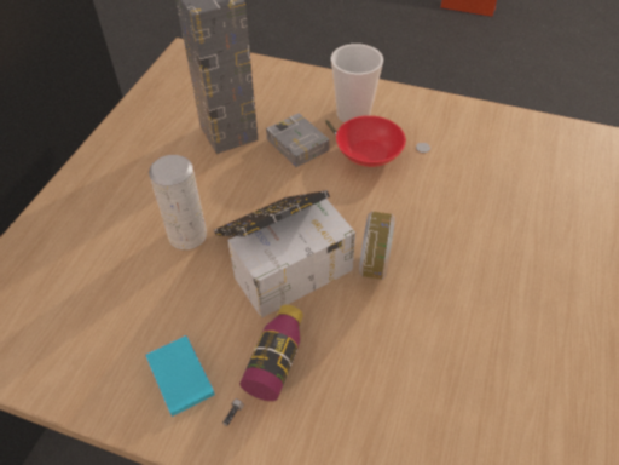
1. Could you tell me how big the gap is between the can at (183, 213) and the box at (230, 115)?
14.1 centimeters
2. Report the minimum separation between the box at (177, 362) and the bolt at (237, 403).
2.3 centimeters
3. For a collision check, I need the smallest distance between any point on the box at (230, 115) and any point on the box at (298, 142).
1.4 centimeters
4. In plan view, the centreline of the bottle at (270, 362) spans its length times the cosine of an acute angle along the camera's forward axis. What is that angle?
19 deg
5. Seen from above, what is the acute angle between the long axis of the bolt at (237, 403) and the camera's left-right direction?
62 deg
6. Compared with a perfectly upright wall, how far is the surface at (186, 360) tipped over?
90 deg
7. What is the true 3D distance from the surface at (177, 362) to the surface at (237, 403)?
9.1 centimeters
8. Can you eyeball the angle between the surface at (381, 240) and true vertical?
60 deg
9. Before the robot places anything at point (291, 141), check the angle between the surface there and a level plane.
1 deg
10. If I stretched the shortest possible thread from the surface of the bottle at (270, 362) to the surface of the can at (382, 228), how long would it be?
9.2 centimeters
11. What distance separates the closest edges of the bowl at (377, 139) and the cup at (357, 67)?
1.6 centimeters
